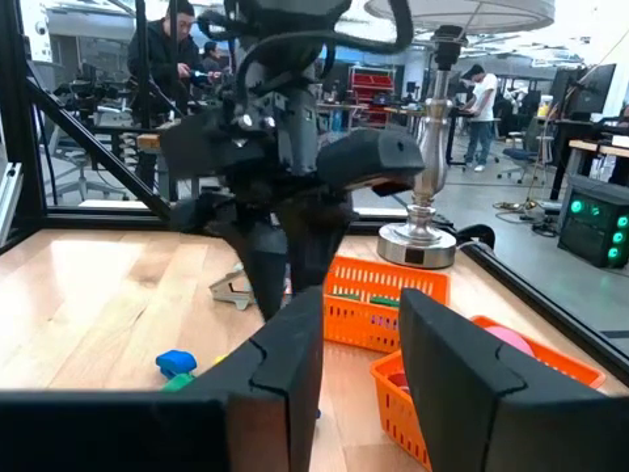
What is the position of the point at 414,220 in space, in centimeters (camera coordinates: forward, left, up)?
(67.2, -15.9, 2.4)

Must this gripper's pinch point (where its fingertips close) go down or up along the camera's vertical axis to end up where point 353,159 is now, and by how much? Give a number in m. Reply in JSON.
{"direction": "up", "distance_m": 0.062}

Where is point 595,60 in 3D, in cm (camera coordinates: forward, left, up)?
(359.2, -244.4, 152.1)

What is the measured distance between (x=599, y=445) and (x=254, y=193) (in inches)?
9.70

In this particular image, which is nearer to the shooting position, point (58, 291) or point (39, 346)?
point (39, 346)

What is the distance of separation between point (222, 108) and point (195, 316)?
0.954ft

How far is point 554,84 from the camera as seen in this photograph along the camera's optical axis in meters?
3.843

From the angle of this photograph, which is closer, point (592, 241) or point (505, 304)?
point (505, 304)

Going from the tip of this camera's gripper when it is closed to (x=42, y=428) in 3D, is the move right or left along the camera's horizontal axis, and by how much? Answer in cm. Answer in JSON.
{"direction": "left", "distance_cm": 3.5}

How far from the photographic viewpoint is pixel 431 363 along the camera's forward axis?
0.267 ft

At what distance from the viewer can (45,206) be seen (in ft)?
2.324

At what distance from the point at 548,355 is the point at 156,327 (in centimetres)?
37.3

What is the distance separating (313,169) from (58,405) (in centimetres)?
23.5

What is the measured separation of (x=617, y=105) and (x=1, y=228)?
172.50 inches

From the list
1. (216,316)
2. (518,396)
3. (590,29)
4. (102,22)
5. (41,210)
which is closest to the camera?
(518,396)

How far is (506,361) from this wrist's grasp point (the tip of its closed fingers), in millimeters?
45

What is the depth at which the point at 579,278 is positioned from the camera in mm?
2749

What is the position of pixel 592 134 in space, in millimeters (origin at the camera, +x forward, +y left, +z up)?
(3444, -2316, 845)

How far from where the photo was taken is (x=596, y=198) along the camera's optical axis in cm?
304.3

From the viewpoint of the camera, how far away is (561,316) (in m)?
0.497

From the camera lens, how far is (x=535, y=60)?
4136 millimetres

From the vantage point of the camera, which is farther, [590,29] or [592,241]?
[590,29]

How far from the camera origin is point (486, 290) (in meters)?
0.582

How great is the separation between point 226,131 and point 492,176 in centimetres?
478.9

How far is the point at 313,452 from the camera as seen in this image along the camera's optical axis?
0.304 m

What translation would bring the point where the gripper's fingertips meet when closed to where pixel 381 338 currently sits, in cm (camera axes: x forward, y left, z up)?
(31.6, -5.4, -8.5)

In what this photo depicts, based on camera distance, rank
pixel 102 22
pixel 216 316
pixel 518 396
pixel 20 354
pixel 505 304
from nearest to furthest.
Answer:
pixel 518 396 → pixel 20 354 → pixel 216 316 → pixel 505 304 → pixel 102 22
